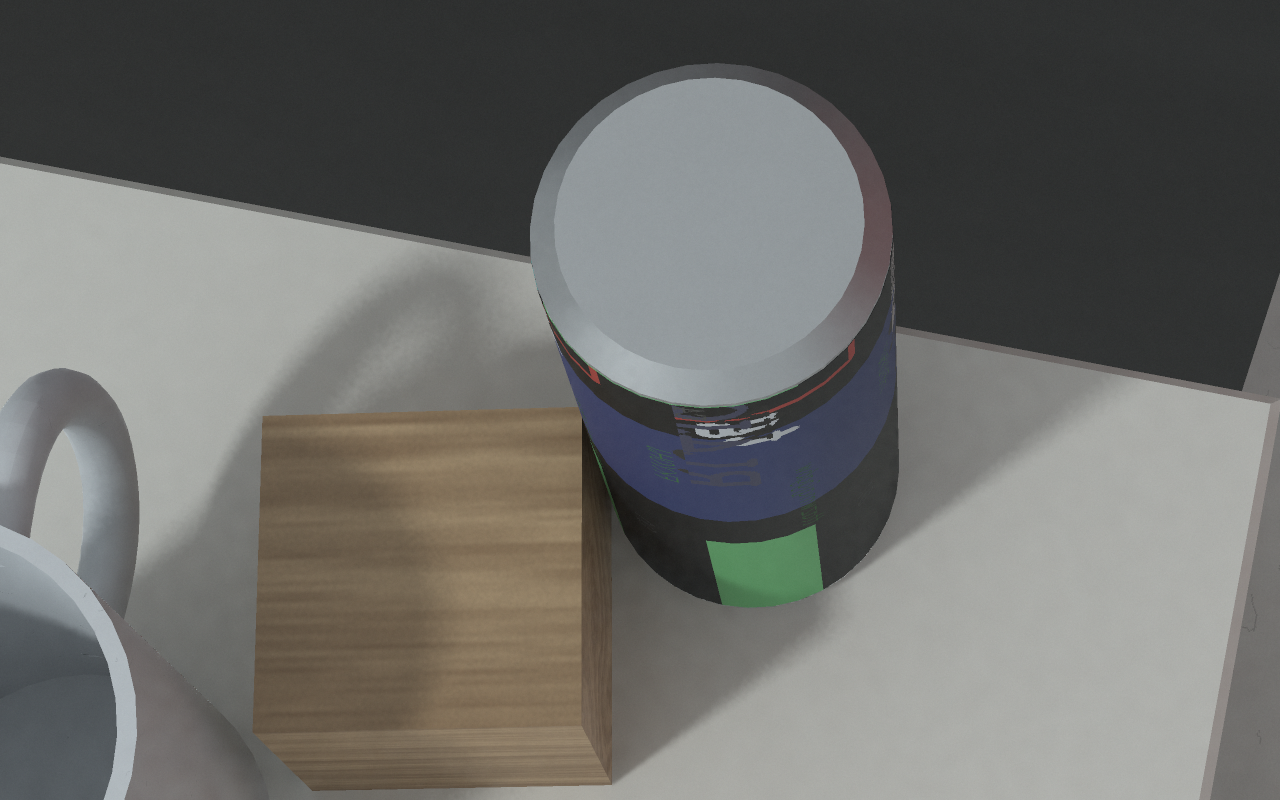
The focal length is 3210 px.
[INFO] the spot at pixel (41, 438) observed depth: 0.510 m
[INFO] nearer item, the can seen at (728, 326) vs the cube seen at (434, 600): The can
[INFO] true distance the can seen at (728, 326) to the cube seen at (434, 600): 0.098 m
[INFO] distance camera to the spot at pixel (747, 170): 0.466 m
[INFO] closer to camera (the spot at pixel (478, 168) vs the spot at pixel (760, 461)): The spot at pixel (760, 461)
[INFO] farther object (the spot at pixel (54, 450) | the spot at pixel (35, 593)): The spot at pixel (54, 450)
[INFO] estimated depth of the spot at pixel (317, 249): 0.612 m
